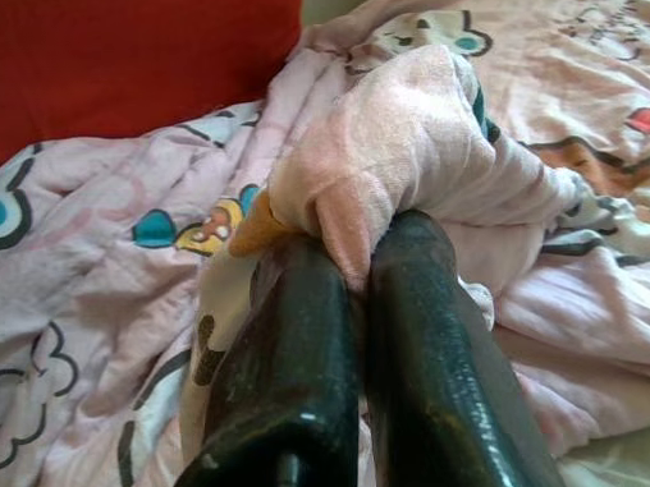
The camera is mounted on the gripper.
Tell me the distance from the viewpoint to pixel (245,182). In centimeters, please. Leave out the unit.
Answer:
49.6
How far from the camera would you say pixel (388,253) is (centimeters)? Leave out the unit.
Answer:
7.5
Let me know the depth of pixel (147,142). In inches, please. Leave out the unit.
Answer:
20.6
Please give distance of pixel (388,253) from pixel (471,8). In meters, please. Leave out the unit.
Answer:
0.772
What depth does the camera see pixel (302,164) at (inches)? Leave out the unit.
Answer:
3.2
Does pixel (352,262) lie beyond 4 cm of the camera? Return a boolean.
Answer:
True
